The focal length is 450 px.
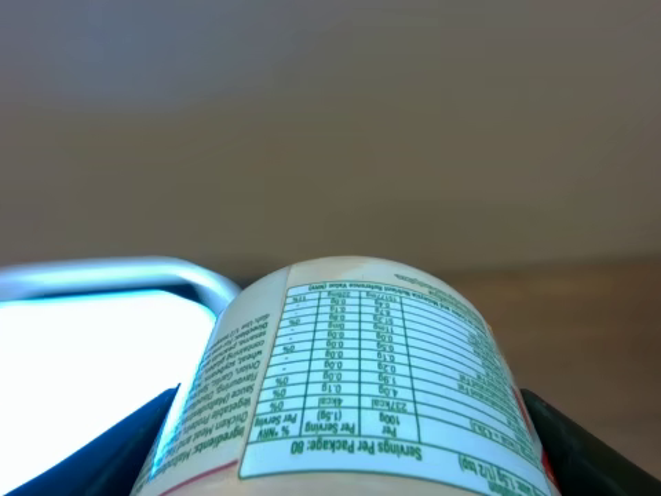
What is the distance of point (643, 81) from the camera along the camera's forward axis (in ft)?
0.690

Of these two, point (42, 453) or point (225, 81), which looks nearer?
point (42, 453)

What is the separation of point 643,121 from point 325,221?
0.586 ft

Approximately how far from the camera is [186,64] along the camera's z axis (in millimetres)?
165

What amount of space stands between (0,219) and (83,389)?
0.336 ft

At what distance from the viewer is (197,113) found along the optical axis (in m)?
0.180

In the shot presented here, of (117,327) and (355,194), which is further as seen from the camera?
(355,194)

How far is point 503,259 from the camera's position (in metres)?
0.300

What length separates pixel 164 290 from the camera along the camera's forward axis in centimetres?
16.2

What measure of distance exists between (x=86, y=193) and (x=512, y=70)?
0.637 feet

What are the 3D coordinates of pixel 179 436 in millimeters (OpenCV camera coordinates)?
(-23, 29, 69)

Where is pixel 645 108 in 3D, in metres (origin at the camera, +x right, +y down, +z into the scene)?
(0.164, -0.073, 0.223)

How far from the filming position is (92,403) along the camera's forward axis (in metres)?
0.142

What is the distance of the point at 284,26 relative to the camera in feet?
0.530

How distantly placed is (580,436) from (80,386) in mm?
141

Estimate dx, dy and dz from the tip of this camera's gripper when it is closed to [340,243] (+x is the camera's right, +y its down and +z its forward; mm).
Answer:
(3, -37, 159)

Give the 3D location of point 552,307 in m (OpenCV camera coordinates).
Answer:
(0.153, 0.041, 0.301)

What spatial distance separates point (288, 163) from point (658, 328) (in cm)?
28.3

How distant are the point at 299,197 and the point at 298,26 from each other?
0.083 meters

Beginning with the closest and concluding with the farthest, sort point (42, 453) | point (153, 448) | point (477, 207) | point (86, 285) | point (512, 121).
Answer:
point (153, 448)
point (42, 453)
point (86, 285)
point (512, 121)
point (477, 207)

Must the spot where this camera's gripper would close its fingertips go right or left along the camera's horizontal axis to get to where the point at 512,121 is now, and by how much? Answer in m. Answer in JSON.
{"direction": "right", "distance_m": 0.085}

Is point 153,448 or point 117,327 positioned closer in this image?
point 153,448

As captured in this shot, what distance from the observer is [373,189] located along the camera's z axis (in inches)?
9.01

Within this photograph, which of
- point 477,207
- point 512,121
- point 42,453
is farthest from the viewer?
point 477,207

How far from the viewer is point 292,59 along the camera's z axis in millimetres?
171

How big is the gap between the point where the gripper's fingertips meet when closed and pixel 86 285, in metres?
0.111

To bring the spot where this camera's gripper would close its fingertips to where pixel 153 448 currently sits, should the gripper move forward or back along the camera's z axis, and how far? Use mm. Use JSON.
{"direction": "back", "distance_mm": 21}
